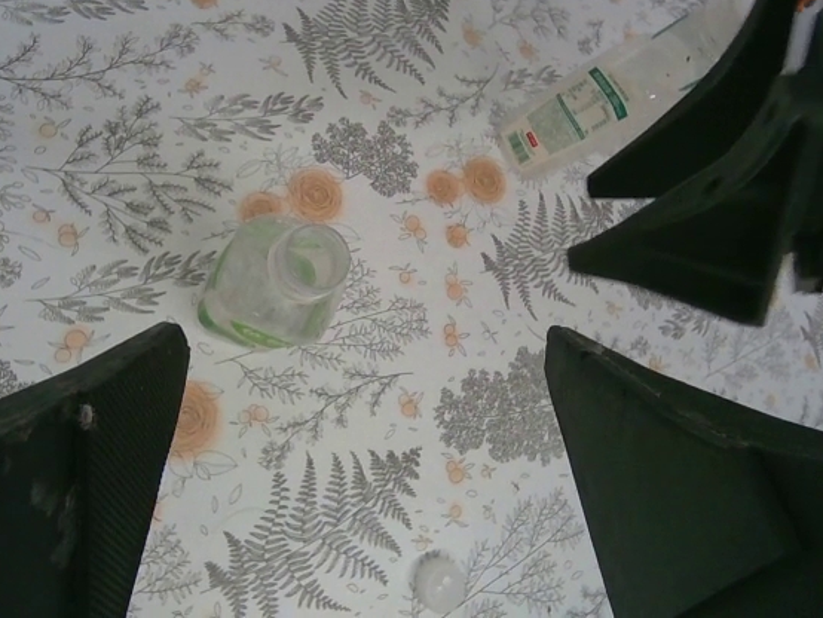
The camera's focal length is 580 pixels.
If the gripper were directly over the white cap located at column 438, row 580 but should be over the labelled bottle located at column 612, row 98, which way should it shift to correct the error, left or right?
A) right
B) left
A
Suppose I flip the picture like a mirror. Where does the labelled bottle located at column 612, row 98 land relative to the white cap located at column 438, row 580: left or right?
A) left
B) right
A
